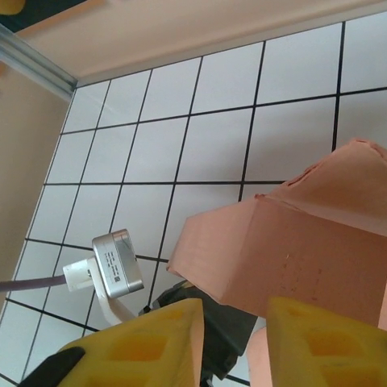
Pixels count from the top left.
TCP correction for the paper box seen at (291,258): right 0.021m / up 0.002m
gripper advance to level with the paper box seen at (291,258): 0.024m
